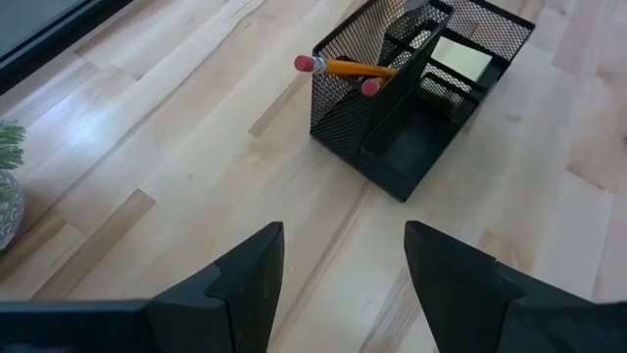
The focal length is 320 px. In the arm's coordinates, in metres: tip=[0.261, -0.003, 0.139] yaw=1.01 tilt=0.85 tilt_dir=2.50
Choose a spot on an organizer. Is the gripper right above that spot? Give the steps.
Organizer: at (390, 130)
Going straight down, the gripper lands at: (313, 296)
Error right in the picture ≈ 0.068 m
Error up in the picture ≈ 0.143 m
Picture right, in the arm's axes = (cos(yaw), sin(yaw)) = (cos(1.01), sin(1.01)) = (0.532, 0.847)
Picture up, in the arm's axes = (-sin(yaw), cos(yaw)) = (-0.847, 0.532)
Move = error right · picture right + error up · picture up = 0.068 · (0.532, 0.847) + 0.143 · (-0.847, 0.532) = (-0.085, 0.134) m
Target = tip + move = (0.261, -0.003) + (-0.085, 0.134) = (0.176, 0.131) m
Distance to move = √((-0.085)² + 0.134²) = 0.159 m
Lined up (within 0.02 m)? 0.159 ≥ 0.02, so no
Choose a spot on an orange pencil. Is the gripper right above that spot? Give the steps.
Orange pencil: at (343, 68)
Going straight down, the gripper lands at: (313, 296)
Error right in the picture ≈ 0.011 m
Error up in the picture ≈ 0.131 m
Picture right, in the arm's axes = (cos(yaw), sin(yaw)) = (cos(1.01), sin(1.01)) = (0.532, 0.847)
Picture up, in the arm's axes = (-sin(yaw), cos(yaw)) = (-0.847, 0.532)
Move = error right · picture right + error up · picture up = 0.011 · (0.532, 0.847) + 0.131 · (-0.847, 0.532) = (-0.105, 0.079) m
Target = tip + move = (0.261, -0.003) + (-0.105, 0.079) = (0.156, 0.076) m
Distance to move = √((-0.105)² + 0.079²) = 0.131 m
Lined up (within 0.02 m)? 0.131 ≥ 0.02, so no
